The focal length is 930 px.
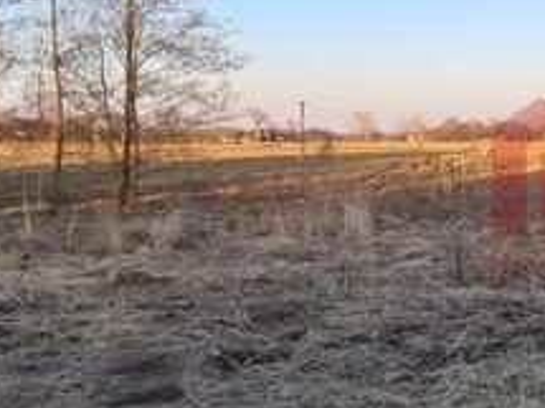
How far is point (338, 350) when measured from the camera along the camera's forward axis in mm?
5652

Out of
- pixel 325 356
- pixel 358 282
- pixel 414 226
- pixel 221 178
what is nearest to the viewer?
pixel 325 356

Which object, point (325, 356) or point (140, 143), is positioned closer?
point (325, 356)

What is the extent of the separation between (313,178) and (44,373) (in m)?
18.3

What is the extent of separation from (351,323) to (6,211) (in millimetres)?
12696

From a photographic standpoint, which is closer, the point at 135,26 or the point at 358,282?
the point at 358,282

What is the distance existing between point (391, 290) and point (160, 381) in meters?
2.55

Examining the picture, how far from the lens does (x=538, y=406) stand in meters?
4.27

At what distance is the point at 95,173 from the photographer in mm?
27581

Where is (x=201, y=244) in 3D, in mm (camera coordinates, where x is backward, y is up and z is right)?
(-10999, -439, -663)

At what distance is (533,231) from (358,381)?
5160mm

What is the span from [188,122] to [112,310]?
945cm

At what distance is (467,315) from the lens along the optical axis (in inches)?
245

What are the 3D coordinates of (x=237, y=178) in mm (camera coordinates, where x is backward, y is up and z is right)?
(-24703, 635, -681)

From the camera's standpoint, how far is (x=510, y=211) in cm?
1266

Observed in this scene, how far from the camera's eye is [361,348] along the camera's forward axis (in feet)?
18.6

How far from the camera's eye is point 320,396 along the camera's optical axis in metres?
4.78

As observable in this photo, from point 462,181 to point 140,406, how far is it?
14611mm

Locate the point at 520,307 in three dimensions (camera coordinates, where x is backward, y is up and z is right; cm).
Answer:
(-629, -73, 168)

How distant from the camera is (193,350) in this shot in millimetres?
5819

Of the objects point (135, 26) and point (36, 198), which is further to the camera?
point (36, 198)

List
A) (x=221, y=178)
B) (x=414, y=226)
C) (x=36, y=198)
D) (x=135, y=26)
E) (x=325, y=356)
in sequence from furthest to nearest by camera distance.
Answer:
(x=221, y=178) > (x=36, y=198) > (x=135, y=26) > (x=414, y=226) > (x=325, y=356)

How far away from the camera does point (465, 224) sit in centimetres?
1133
